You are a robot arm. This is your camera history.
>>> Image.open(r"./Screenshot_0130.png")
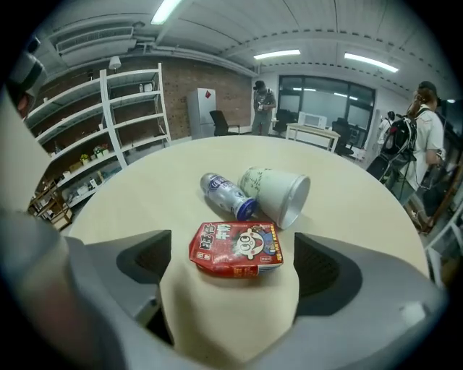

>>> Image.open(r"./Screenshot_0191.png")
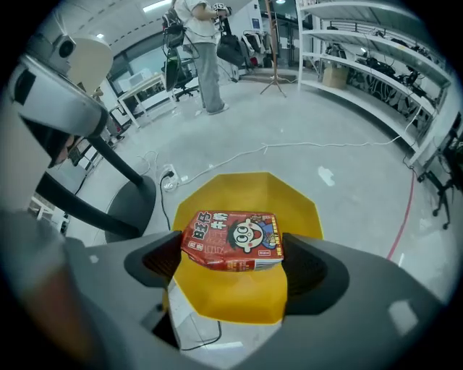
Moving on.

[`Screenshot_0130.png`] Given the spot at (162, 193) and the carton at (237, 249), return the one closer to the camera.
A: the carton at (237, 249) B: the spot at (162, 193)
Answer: A: the carton at (237, 249)
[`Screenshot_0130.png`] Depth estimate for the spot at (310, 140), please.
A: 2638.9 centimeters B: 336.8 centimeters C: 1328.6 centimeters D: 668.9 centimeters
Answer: B: 336.8 centimeters
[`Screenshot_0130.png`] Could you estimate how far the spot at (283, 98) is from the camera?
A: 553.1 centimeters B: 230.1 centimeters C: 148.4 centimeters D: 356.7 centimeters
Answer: D: 356.7 centimeters
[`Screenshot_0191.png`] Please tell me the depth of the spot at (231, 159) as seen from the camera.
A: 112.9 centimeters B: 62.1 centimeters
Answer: B: 62.1 centimeters
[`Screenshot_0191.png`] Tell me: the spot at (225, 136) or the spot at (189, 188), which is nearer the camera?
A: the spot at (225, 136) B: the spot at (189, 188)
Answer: B: the spot at (189, 188)
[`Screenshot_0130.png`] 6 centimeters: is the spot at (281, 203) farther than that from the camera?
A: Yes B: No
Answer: A: Yes
